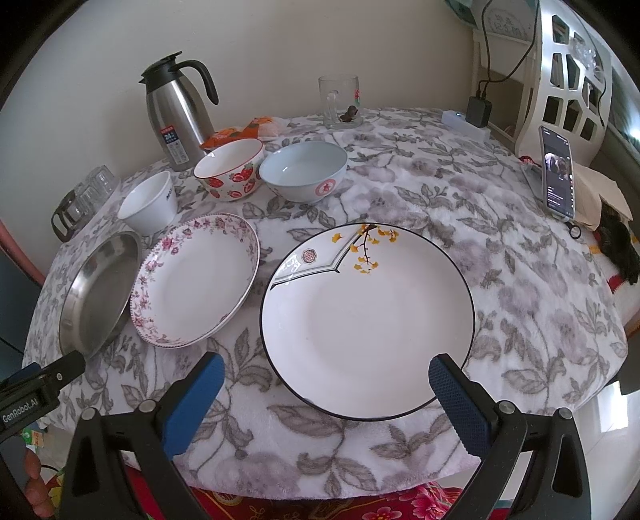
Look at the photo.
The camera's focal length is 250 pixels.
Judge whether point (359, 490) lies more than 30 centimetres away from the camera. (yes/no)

no

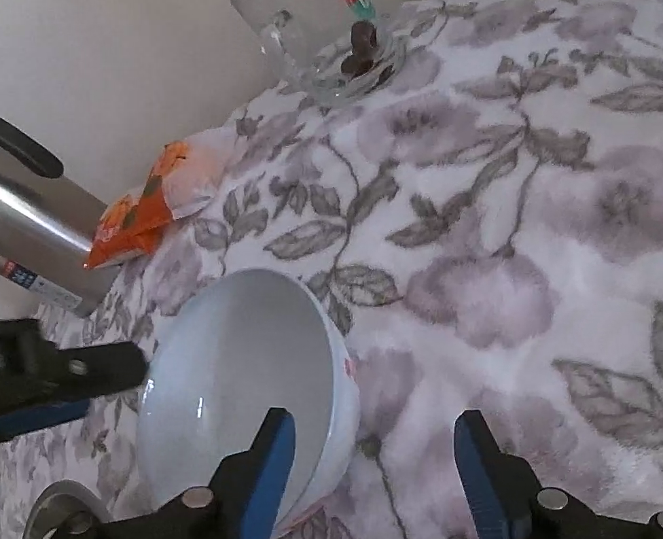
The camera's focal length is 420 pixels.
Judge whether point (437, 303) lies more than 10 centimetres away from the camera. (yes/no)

yes

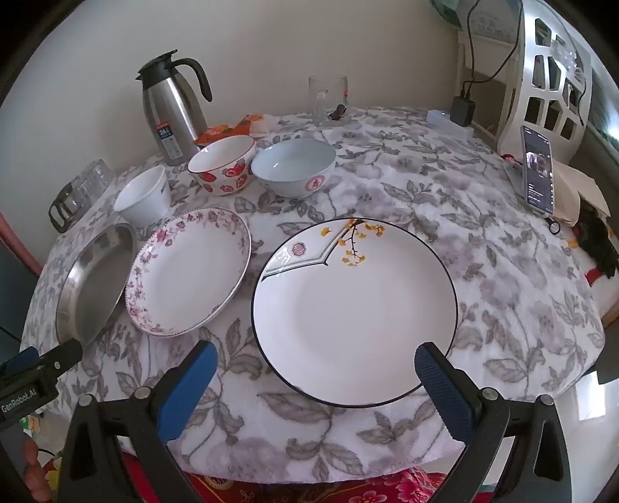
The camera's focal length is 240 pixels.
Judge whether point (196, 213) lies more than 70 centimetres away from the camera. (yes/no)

no

